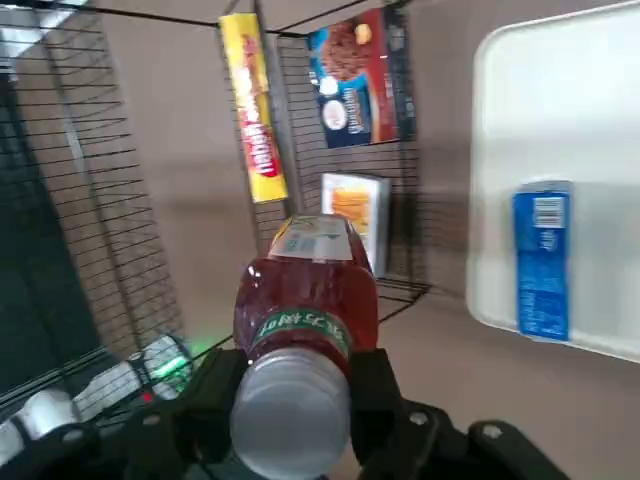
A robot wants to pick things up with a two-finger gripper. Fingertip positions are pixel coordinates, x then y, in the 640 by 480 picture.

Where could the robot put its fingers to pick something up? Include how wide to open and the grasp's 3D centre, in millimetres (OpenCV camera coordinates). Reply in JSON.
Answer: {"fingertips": [[512, 258], [584, 263]], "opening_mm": 75, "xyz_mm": [264, 20, 454]}

